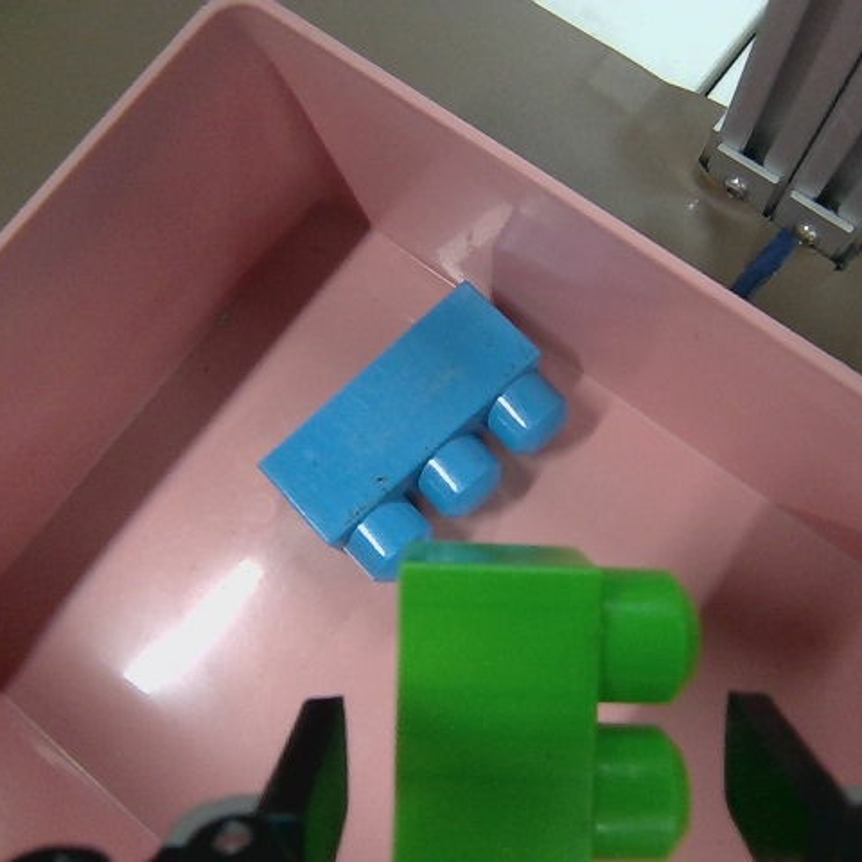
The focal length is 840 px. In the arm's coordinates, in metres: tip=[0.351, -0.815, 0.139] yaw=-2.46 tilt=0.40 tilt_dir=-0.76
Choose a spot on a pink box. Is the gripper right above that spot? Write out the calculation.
Pink box: pixel (123, 615)
Where the gripper would land: (533, 730)
Error right in the image ≈ -0.145 m
Error up in the image ≈ 0.034 m
Image right, in the arm's axes = (cos(yaw), sin(yaw)) = (cos(-2.46), sin(-2.46)) = (-0.777, -0.630)
Image up, in the arm's axes = (-sin(yaw), cos(yaw)) = (0.630, -0.777)
Move = error right · image right + error up · image up = -0.145 · (-0.777, -0.630) + 0.034 · (0.630, -0.777) = (0.134, 0.065) m
Goal = tip + move = (0.351, -0.815) + (0.134, 0.065) = (0.485, -0.750) m
Distance to move = √(0.134² + 0.065²) = 0.149 m
Lined up (within 0.02 m)? 0.149 ≥ 0.02, so no
